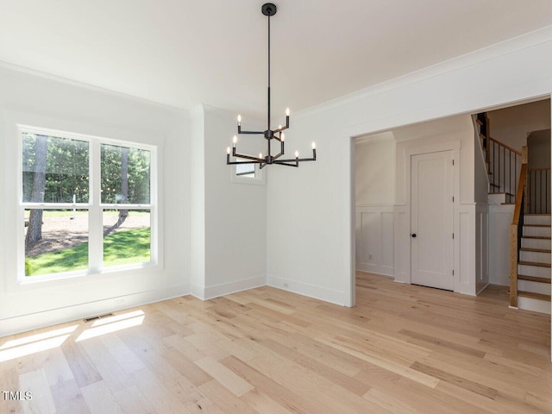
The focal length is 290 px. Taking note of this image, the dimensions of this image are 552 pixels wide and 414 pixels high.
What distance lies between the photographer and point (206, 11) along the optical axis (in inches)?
88.3

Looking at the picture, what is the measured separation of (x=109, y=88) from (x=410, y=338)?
455 centimetres

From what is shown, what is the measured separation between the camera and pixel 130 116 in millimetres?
3975

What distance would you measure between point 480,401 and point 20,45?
4792mm

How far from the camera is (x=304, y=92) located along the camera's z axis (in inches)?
150

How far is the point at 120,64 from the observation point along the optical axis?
3053 millimetres

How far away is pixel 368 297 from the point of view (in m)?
4.38

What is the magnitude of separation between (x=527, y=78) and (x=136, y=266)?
16.1 feet

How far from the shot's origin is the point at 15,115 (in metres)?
3.12

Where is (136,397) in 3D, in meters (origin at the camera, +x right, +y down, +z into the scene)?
(-0.99, 1.36, 2.07)

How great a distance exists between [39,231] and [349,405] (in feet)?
12.0

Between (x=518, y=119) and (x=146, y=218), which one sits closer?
(x=146, y=218)

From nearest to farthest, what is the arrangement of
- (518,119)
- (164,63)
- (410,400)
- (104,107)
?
(410,400)
(164,63)
(104,107)
(518,119)

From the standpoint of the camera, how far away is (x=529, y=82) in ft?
8.64

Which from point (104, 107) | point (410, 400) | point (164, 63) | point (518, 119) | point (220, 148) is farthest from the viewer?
point (518, 119)

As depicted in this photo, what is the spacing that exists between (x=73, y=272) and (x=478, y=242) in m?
5.78

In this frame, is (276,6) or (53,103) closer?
(276,6)

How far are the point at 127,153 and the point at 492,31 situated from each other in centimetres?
430

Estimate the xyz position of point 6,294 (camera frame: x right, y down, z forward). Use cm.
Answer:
(-287, 93, 309)

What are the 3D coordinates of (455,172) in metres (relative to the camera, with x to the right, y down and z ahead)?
(2.94, -0.57, 4.75)

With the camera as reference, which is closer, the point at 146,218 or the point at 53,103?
the point at 53,103

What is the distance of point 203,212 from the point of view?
14.2 ft

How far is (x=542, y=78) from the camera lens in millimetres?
2572
